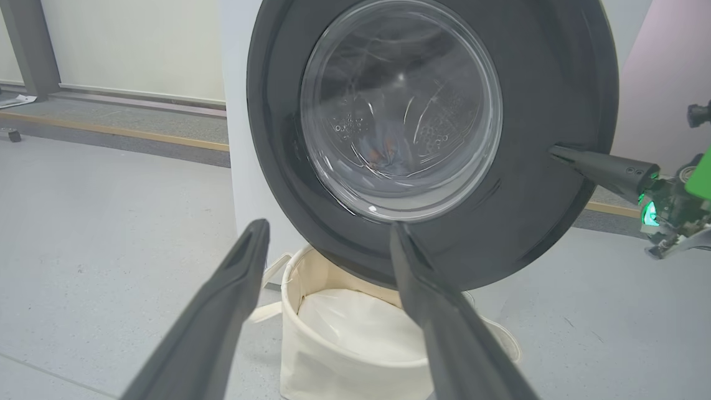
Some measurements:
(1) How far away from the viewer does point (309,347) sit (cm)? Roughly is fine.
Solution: 42
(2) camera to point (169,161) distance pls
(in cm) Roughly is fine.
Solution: 133
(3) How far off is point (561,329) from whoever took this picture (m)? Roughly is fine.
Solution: 0.75
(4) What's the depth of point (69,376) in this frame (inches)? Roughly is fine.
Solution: 20
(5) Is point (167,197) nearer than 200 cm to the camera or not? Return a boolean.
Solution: True
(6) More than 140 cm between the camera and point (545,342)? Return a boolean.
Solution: False
